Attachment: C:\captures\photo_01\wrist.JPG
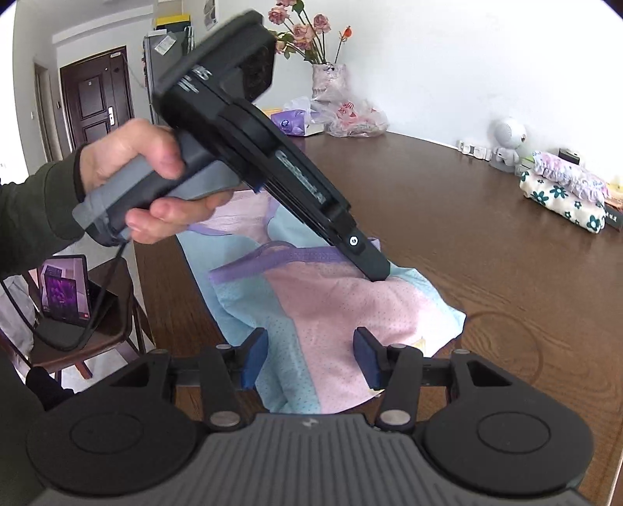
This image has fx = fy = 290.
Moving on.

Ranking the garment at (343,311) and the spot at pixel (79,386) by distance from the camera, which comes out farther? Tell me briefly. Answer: That would be the spot at pixel (79,386).
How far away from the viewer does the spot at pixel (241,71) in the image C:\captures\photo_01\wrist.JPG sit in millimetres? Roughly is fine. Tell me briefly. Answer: The depth is 146 millimetres.
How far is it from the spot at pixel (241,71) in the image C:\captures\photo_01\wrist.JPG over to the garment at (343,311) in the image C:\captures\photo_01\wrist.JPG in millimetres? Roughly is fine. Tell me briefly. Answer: Best guess: 165 millimetres.
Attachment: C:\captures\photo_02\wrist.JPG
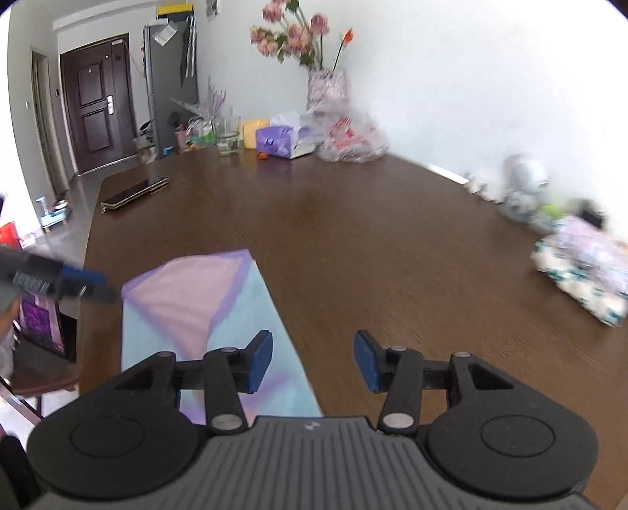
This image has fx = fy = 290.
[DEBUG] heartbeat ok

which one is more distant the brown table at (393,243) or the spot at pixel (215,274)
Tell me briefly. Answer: I think the brown table at (393,243).
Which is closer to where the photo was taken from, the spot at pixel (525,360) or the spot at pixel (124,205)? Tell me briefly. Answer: Going with the spot at pixel (525,360).
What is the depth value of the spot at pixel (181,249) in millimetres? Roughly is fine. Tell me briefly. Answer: The spot at pixel (181,249) sits about 394 millimetres away.
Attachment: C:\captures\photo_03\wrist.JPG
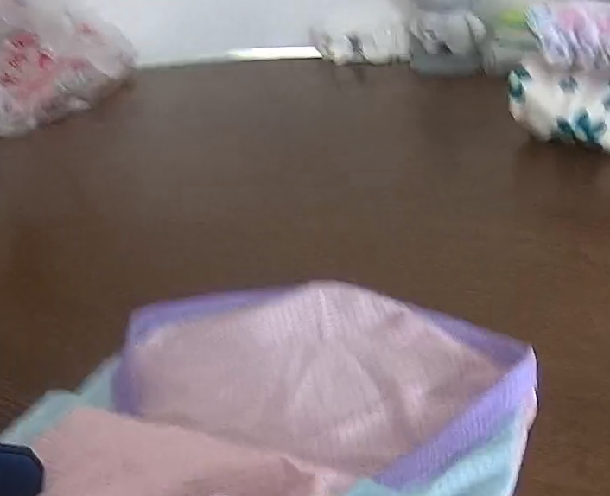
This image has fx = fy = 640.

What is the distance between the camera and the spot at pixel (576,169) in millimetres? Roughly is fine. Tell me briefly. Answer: 367 millimetres.
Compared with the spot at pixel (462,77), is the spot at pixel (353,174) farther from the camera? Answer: No.
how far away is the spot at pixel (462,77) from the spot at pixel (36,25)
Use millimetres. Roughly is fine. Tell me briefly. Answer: That's roughly 596 millimetres.
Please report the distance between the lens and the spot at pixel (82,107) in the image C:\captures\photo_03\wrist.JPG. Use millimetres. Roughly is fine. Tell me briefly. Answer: Looks like 693 millimetres.
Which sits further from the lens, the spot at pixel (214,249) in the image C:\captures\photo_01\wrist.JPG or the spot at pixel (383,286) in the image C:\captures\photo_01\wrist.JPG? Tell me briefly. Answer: Farther: the spot at pixel (214,249) in the image C:\captures\photo_01\wrist.JPG
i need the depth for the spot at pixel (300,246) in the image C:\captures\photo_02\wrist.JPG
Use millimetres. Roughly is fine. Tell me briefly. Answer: I'd say 397 millimetres.
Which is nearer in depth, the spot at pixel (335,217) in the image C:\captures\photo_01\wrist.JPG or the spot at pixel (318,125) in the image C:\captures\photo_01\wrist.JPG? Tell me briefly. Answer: Should be the spot at pixel (335,217) in the image C:\captures\photo_01\wrist.JPG.
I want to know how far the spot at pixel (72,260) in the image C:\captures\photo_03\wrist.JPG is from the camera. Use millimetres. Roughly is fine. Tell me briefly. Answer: That's 372 millimetres.
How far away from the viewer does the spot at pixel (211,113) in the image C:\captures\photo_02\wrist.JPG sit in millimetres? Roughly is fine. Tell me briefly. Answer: Depth: 2204 millimetres.
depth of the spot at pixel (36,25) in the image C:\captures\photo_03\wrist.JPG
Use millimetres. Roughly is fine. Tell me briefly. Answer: Approximately 818 millimetres.
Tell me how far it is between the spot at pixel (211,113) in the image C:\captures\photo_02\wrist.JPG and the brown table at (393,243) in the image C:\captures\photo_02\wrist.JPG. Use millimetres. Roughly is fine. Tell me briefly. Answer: roughly 2440 millimetres
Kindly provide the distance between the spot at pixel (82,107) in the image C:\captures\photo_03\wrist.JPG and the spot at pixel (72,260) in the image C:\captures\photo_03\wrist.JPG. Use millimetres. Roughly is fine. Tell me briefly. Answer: My estimate is 380 millimetres.
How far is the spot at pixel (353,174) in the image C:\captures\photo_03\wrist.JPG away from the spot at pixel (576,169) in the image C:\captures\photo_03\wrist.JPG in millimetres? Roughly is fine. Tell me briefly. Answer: 139 millimetres
